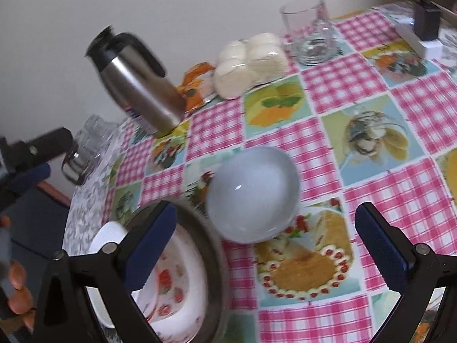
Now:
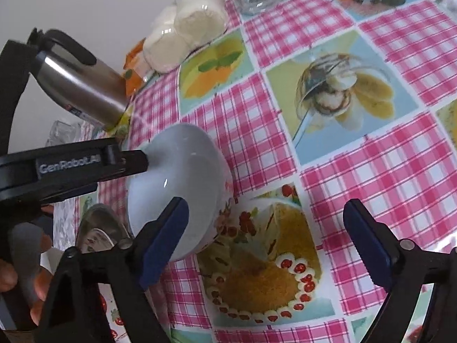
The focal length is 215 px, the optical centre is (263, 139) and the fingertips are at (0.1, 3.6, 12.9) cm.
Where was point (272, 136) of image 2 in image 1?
[324, 165]
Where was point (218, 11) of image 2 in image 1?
[283, 57]
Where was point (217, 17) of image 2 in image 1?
[282, 63]
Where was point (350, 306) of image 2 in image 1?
[371, 284]
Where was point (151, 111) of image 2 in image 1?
[213, 129]
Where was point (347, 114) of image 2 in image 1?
[377, 155]
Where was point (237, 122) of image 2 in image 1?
[298, 152]
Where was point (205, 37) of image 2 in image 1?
[268, 77]
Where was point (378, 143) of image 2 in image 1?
[395, 175]
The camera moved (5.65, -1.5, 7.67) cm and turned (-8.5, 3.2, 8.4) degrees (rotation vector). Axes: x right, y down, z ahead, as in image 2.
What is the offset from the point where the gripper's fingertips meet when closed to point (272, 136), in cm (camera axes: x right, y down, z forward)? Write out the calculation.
Match in image 1: (324, 165)
Lens distortion: too large to triangulate
Estimated depth ≈ 19.3 cm
Right of the camera = (x − centre x) × depth / focal length = (272 − 263) × 19.3 / 215 = 0.8 cm
Down from the camera = (y − centre y) × depth / focal length = (136 − 139) × 19.3 / 215 = -0.3 cm
From the fingertips = (right, down, depth) − fingertips = (0.8, -0.3, 19.3) − (0.1, 3.6, 12.9) = (0.7, -3.9, 6.4) cm
Is that point where the fingertips would close? no
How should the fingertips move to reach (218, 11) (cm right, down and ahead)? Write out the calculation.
Match in image 1: (283, 57)
Lens distortion: too large to triangulate
Estimated depth ≈ 26.3 cm
Right of the camera ≈ -6.6 cm
Down from the camera ≈ -18.4 cm
From the fingertips = (right, down, depth) − fingertips = (-6.6, -18.4, 26.3) − (0.1, 3.6, 12.9) = (-6.7, -22.0, 13.4) cm
Is that point where the fingertips would close? no
